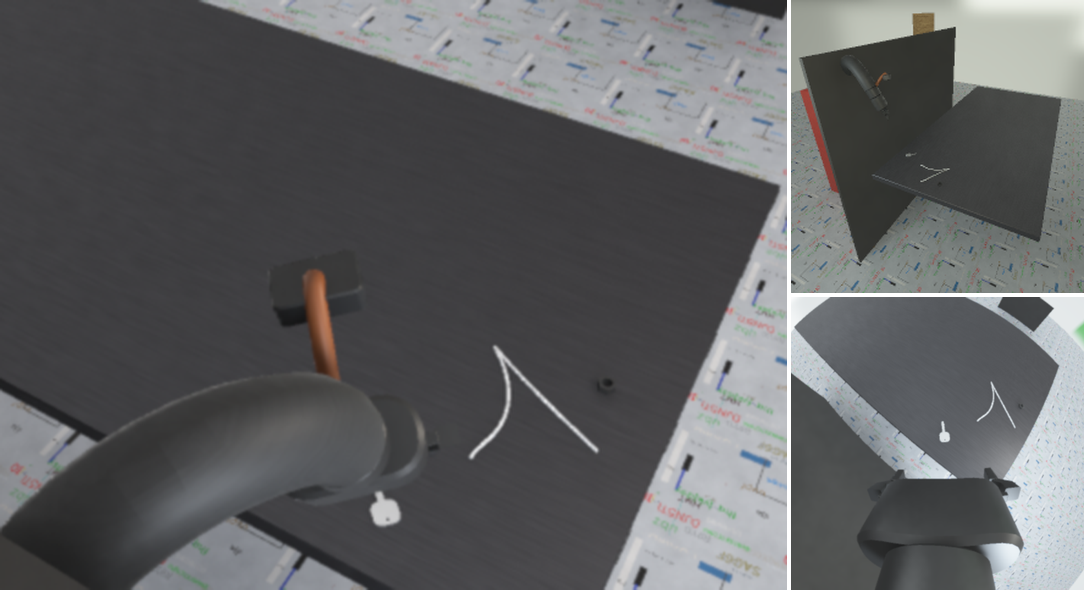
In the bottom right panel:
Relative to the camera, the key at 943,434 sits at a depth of 41.8 centimeters.
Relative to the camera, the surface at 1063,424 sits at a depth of 153.0 centimeters.
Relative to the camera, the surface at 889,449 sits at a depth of 133.3 centimeters.
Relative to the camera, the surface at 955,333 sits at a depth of 47.9 centimeters.
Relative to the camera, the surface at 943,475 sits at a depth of 133.8 centimeters.
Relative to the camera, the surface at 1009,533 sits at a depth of 5.9 centimeters.
